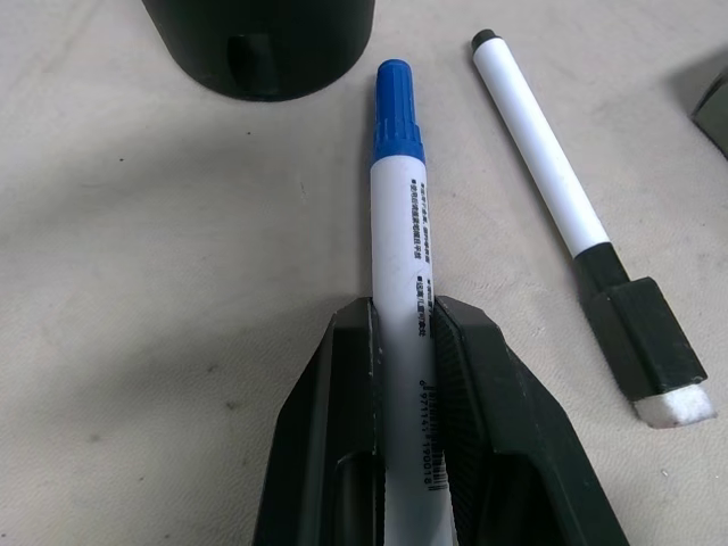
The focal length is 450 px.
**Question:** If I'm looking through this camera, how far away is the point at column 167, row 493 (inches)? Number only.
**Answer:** 3.4

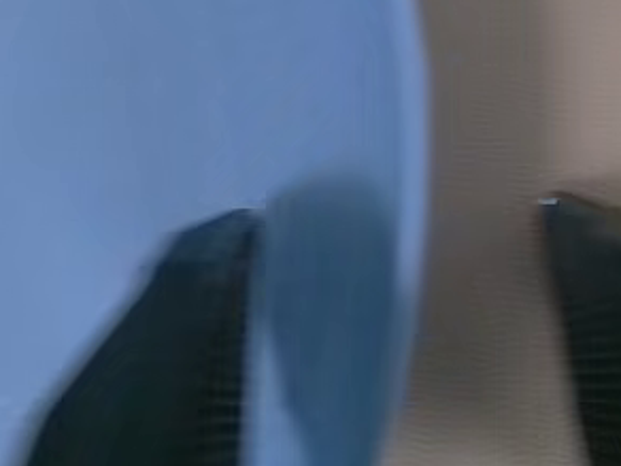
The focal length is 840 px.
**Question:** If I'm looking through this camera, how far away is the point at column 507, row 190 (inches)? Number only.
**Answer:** 4.0

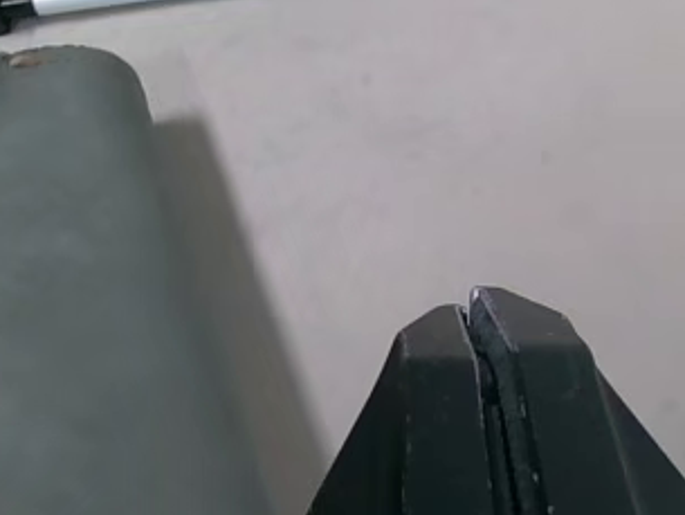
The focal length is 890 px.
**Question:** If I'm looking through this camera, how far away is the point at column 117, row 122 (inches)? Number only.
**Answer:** 8.0

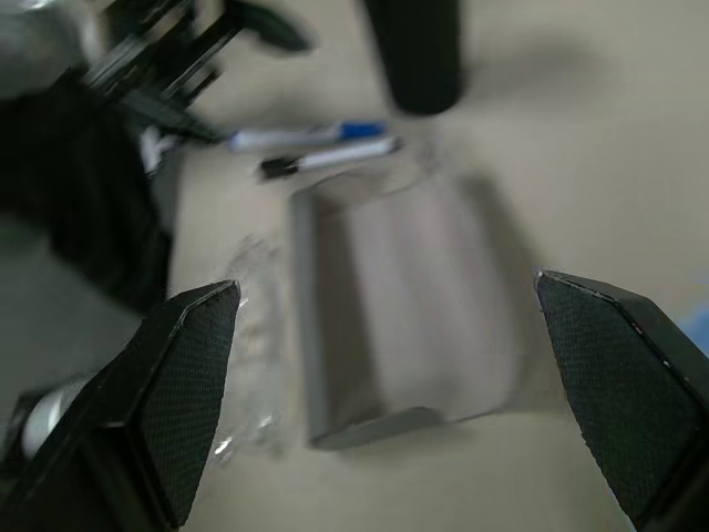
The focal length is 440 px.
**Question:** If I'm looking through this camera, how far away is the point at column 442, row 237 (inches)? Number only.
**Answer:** 10.0

